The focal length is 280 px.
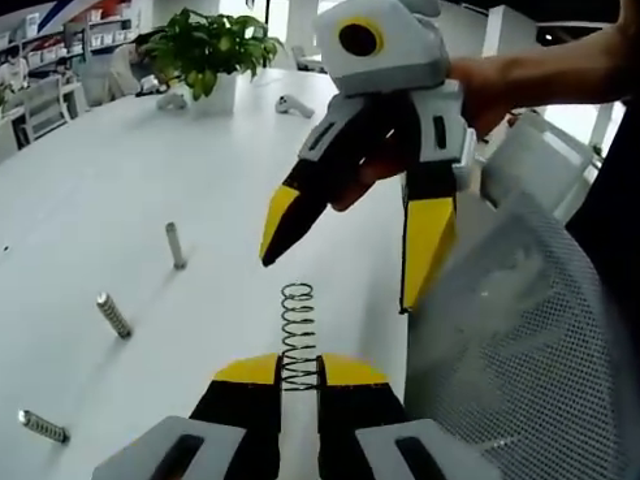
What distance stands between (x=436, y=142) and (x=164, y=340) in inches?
10.30

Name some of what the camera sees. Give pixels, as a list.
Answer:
- thin coiled wire spring [299,315]

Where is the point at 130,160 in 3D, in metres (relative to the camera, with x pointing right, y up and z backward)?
(-0.390, 0.162, -0.453)

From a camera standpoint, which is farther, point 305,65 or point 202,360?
point 305,65

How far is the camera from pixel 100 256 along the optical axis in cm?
26.5

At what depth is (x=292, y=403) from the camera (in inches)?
7.60

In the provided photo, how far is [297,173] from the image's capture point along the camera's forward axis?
17.1cm

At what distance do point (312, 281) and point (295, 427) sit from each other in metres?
0.155

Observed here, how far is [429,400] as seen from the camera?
0.740 ft

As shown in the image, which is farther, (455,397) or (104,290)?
(104,290)

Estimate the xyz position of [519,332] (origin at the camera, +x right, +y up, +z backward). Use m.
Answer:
(0.184, -0.086, -0.193)

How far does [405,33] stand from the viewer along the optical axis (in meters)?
0.113

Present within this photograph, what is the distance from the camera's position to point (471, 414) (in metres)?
0.191

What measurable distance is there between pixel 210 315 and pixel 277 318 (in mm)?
66

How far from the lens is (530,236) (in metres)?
0.191

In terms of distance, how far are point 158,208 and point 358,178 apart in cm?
30.8

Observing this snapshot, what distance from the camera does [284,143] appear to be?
22.57 inches

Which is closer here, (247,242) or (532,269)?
(532,269)
